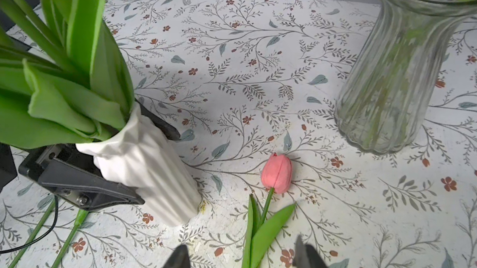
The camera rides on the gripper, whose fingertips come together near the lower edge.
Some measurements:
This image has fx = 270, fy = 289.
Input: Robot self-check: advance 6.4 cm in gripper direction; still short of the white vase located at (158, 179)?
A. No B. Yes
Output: B
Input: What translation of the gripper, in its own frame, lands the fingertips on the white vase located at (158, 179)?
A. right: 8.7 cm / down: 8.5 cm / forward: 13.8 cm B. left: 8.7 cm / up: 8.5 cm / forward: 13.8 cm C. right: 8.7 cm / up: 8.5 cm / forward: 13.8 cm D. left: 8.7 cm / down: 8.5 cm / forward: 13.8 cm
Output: D
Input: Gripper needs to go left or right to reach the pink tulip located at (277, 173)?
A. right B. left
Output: A
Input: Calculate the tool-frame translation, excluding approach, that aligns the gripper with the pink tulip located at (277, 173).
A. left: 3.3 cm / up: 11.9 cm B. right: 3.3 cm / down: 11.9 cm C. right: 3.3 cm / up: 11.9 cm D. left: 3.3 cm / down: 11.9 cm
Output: B
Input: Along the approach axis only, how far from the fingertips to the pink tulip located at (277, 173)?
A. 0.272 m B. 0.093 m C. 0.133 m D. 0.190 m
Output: D
